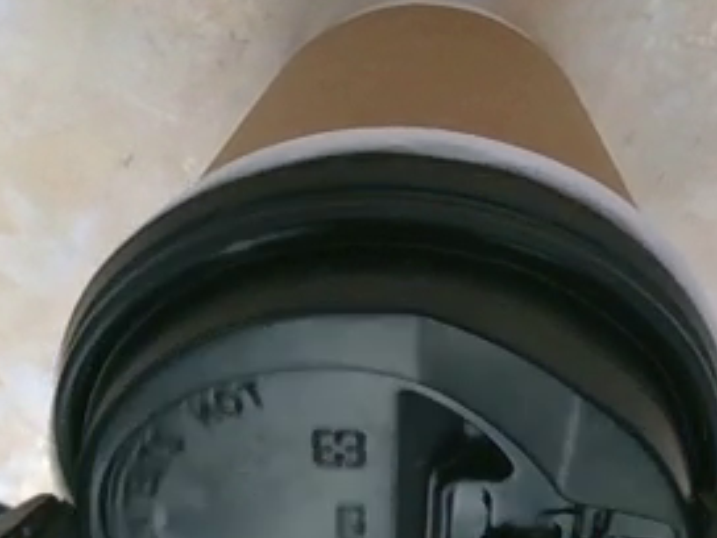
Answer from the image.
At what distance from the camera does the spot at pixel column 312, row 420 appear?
0.127 m.
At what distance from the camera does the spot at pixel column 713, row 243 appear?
0.238 m.
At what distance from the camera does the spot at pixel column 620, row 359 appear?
0.126 m.
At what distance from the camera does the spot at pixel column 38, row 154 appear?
0.241 m.
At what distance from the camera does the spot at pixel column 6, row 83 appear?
0.234 m.
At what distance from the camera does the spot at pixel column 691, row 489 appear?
0.132 m.
